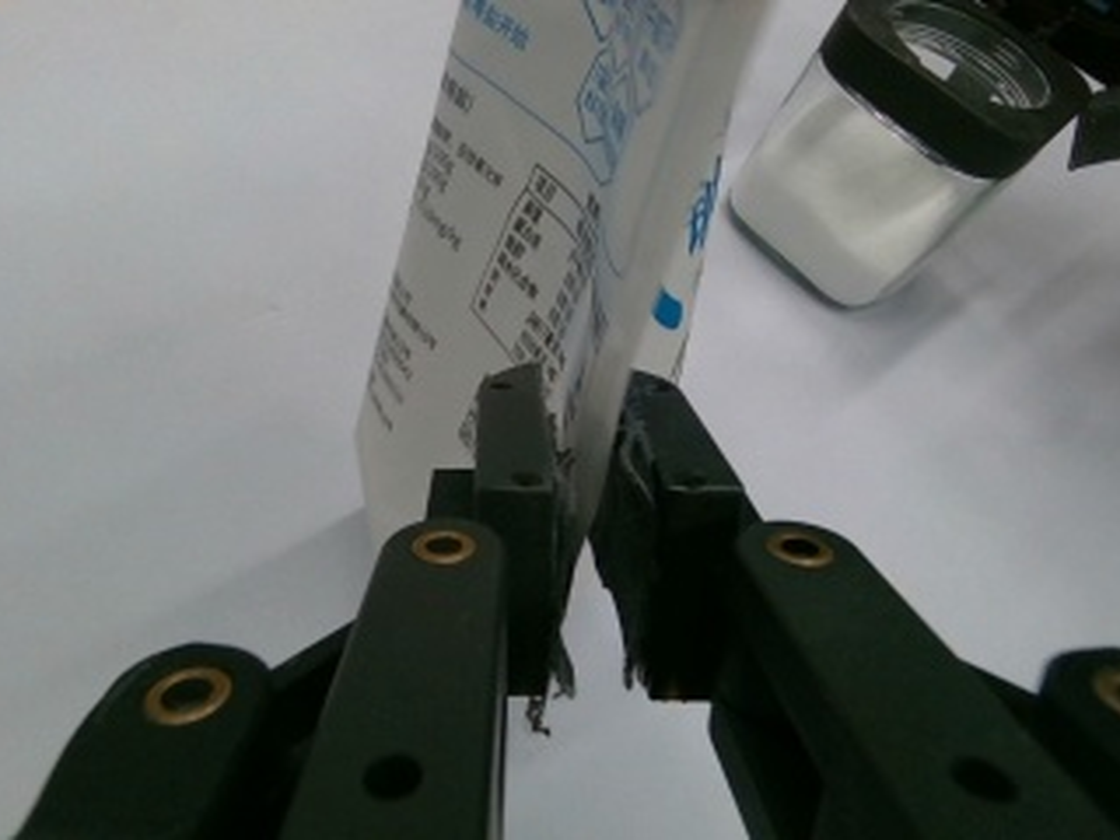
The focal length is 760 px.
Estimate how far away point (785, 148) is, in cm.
26.1
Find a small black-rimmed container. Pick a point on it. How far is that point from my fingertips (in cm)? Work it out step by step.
Where the fingertips would meet: pixel (565, 433), depth: about 11.2 cm
Small black-rimmed container: pixel (932, 96), depth: about 21.9 cm
Ahead = object depth - fingertip depth = 21.9 - 11.2 = 10.7 cm
Right of the fingertips: about 11.6 cm
Down from the fingertips: about -9.6 cm
Straight-line distance = sqrt(ahead^2 + right^2 + down^2) = sqrt(10.7^2 + 11.6^2 + (-9.6)^2) = 18.5 cm
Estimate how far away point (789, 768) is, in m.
0.07
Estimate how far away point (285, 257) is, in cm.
22.8
